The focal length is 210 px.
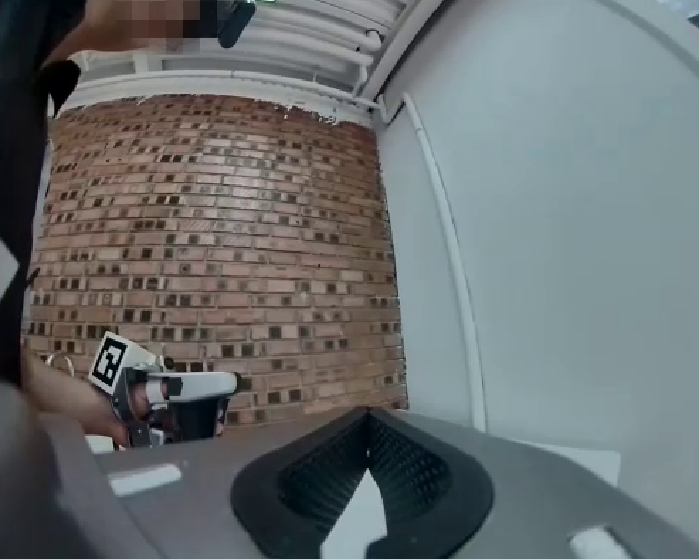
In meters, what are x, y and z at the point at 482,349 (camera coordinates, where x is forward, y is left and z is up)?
(0.563, -0.412, -0.213)

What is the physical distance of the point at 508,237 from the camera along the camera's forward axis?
518 mm

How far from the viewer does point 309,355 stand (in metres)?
0.80

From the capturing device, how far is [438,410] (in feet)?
2.27

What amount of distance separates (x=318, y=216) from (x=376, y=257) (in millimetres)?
341

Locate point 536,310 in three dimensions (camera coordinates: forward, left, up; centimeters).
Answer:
(42.4, -47.5, -6.7)

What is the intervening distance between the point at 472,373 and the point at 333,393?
53.2 centimetres

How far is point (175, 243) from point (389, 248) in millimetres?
964

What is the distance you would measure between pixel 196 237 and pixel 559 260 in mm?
1182

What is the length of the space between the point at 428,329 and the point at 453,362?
0.560 ft

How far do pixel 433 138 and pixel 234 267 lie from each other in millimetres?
996

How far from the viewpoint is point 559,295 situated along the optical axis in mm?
372

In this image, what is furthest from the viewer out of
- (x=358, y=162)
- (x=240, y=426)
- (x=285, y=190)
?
(x=358, y=162)

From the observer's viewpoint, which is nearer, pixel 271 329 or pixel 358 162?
pixel 271 329

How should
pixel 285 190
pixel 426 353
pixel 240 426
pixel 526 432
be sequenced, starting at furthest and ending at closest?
1. pixel 285 190
2. pixel 426 353
3. pixel 240 426
4. pixel 526 432

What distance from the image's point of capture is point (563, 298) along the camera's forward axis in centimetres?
36.2

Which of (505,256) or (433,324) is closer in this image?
(505,256)

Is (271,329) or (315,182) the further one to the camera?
(315,182)

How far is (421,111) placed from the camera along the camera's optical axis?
0.91 metres

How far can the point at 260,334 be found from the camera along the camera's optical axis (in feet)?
2.49

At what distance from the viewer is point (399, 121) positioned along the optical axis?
43.23 inches

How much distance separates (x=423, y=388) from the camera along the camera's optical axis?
2.601 ft

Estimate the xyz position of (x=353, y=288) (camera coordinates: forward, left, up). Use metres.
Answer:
(0.956, -0.019, -0.041)
